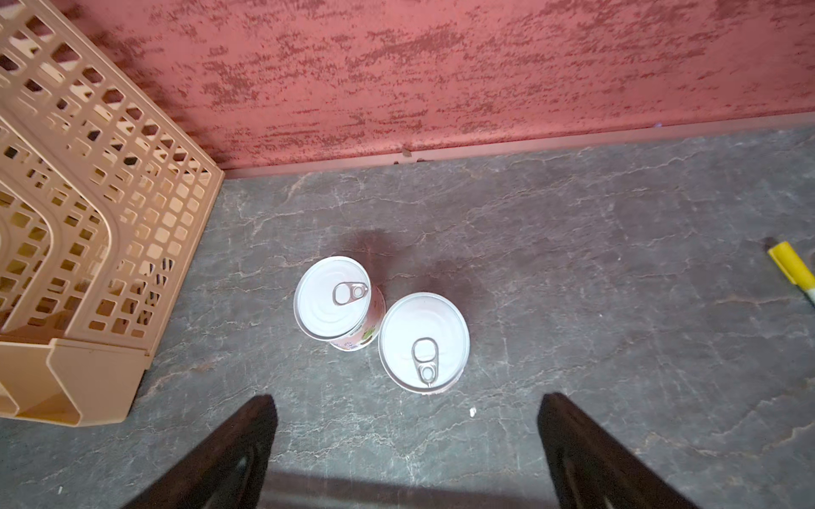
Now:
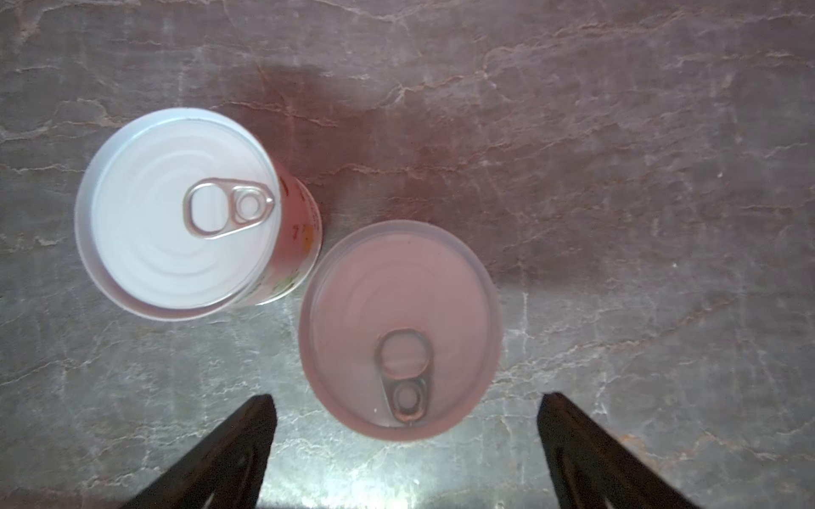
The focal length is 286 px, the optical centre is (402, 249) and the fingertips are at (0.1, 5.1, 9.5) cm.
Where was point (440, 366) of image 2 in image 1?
[442, 356]
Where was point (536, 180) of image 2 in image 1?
[502, 272]
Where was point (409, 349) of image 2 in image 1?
[427, 347]
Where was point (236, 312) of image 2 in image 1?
[341, 356]
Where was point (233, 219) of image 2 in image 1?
[351, 298]
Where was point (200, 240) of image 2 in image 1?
[338, 307]
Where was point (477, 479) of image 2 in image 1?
[487, 464]
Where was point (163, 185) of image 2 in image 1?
[325, 285]
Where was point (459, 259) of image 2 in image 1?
[448, 308]
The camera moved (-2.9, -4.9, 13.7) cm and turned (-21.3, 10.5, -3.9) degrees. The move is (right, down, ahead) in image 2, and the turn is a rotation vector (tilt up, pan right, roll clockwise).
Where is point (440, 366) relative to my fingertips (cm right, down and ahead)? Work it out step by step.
Match in image 1: (442, 356)
Lens distortion: small
Without the rotation = (442, 356) rotated by (21.3, -10.5, 3.9) degrees = (385, 245)
Parallax in y = 245 − 366 = -121 px
Pixels from centre = 245 − 249 = -4 px
Depth = (focal length × move down − pixels from centre × move ahead) ÷ parallax = (286 × (-4.9) − (-4) × 13.7) ÷ (-121) = (-1401.4 − (-54.8)) ÷ (-121) = -1346.6 ÷ (-121) = 11.1 cm
Right of the camera ≈ 1.5 cm
Down from the camera ≈ 4.3 cm
Offset = (right, down, depth) − fingertips = (1.5, 4.3, 11.1) − (0.1, 5.1, 9.5) = (1.4, -0.8, 1.6) cm
Would the fingertips close on that exact spot? no
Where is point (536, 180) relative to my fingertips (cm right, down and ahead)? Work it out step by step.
Match in image 1: (502, 272)
Lens distortion: small
Without the rotation = (502, 272) rotated by (21.3, -10.5, 3.9) degrees = (450, 169)
Parallax in x = 450 − 536 = -86 px
Pixels from centre = 450 − 402 = 48 px
Depth = (focal length × move right − pixels from centre × move ahead) ÷ parallax = (286 × (-2.9) − 48 × 13.7) ÷ (-86) = (-829.4 − 657.6) ÷ (-86) = -1487 ÷ (-86) = 17.3 cm
Right of the camera ≈ 8.1 cm
Down from the camera ≈ -3.9 cm
Offset = (right, down, depth) − fingertips = (8.1, -3.9, 17.3) − (0.1, 5.1, 9.5) = (8.0, -9.0, 7.8) cm
Would the fingertips close on that exact spot? no
